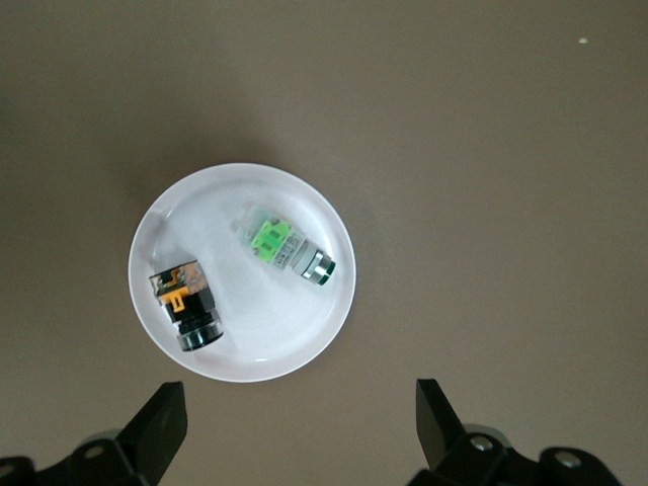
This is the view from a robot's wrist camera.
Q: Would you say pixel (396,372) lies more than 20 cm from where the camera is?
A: Yes
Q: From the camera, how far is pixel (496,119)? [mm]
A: 339 mm
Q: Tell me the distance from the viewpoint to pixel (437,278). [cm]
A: 35.6 cm
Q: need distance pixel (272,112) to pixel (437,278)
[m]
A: 0.204 m
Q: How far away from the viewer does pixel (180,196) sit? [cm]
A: 31.3 cm
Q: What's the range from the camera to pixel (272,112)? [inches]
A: 12.6 in
